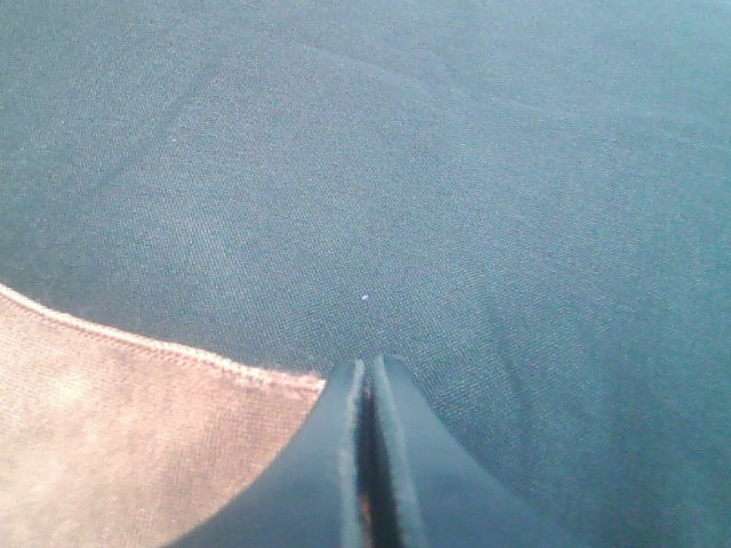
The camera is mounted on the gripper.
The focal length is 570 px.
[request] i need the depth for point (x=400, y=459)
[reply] 3.1 inches
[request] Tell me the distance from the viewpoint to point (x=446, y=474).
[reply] 3.0 inches
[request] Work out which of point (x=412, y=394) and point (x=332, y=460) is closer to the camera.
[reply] point (x=332, y=460)
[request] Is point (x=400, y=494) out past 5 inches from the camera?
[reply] nope
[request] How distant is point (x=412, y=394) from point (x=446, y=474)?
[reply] 1.0 inches
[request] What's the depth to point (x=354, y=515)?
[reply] 2.6 inches
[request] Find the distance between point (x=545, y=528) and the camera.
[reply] 2.5 inches
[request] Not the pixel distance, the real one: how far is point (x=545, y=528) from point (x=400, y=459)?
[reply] 0.9 inches
